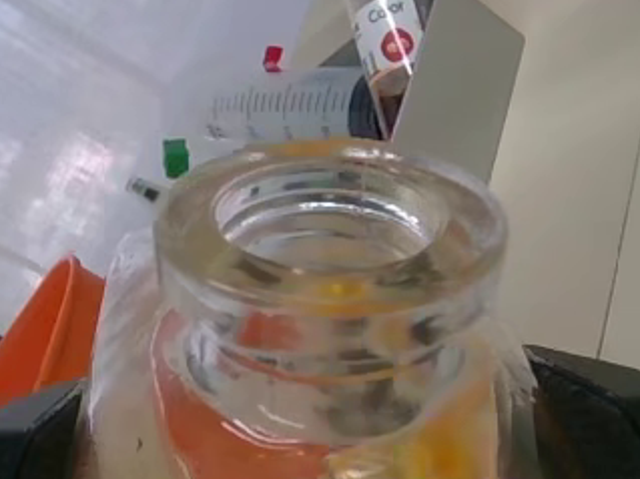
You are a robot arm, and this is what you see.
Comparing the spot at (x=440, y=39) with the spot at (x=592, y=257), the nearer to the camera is the spot at (x=592, y=257).
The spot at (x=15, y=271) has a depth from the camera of 26.6 inches.
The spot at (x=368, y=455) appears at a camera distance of 3.1 inches.
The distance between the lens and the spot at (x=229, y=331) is 3.2 inches.
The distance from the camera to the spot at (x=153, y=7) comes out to 32.2 inches.
